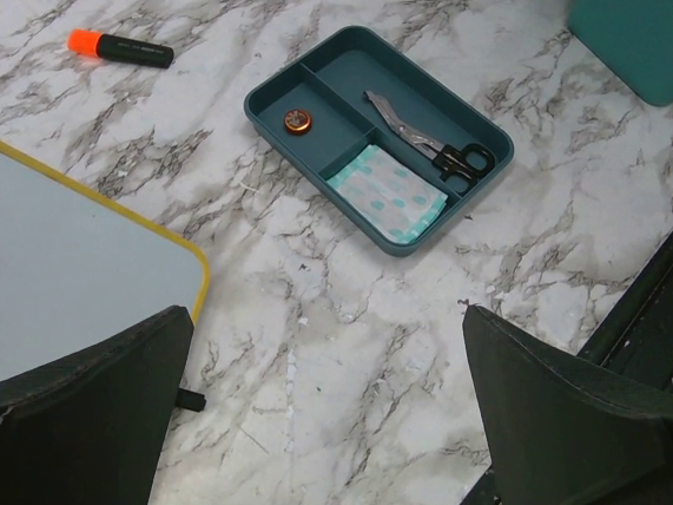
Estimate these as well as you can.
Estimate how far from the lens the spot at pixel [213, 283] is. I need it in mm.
It's roughly 390 millimetres from the lens.
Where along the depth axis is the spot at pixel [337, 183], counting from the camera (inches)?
Depth: 16.6 inches.
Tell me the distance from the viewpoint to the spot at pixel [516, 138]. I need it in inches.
17.4 inches.
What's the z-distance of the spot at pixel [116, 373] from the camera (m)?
Somewhere near 0.103 metres.
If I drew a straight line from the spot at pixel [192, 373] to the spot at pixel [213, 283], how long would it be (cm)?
~7.4 centimetres
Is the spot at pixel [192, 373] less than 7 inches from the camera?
no
